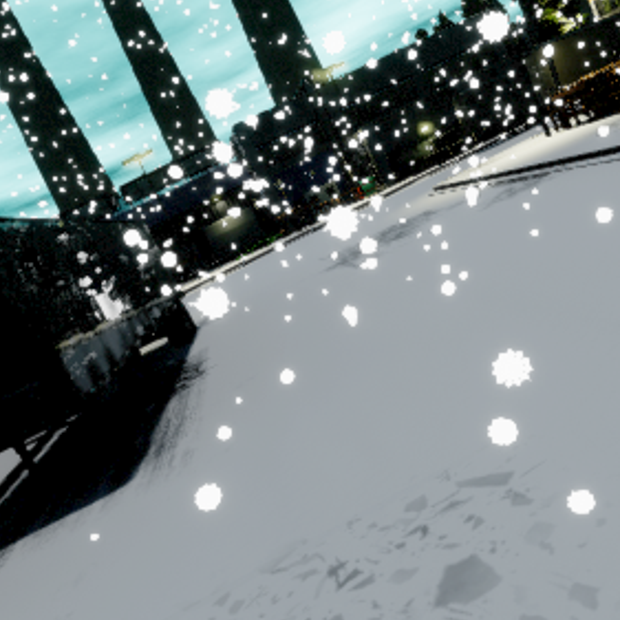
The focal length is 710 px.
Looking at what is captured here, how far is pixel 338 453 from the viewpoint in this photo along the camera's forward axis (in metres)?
7.22

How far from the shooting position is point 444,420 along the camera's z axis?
6.70 metres

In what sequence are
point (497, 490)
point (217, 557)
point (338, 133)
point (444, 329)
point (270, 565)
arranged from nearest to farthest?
point (497, 490)
point (270, 565)
point (217, 557)
point (444, 329)
point (338, 133)

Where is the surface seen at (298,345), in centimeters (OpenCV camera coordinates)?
(-17, 69, 1360)

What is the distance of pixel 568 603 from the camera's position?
3.60m

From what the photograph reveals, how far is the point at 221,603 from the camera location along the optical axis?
5.42 meters

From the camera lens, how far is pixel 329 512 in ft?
19.7

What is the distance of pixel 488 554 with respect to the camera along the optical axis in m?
4.33

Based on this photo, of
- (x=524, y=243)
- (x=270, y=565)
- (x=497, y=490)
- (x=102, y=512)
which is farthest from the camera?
(x=524, y=243)

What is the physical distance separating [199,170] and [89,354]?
61.3 meters

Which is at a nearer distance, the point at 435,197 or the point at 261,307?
the point at 261,307

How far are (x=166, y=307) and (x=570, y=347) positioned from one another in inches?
582

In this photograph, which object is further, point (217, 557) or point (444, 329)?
point (444, 329)

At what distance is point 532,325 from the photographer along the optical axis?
8160 mm

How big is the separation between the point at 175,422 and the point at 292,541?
22.2 feet

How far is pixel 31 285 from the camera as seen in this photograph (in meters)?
10.1

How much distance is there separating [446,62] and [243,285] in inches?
1517

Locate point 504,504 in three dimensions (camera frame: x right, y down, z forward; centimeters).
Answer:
(135, 135, 478)

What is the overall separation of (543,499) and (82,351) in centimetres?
802

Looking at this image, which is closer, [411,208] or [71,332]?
[71,332]

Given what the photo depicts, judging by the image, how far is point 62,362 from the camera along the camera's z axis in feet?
32.1

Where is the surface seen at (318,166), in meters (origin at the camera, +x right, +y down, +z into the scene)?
(0.97, -12.36, 61.39)

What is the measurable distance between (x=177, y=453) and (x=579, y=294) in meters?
5.91
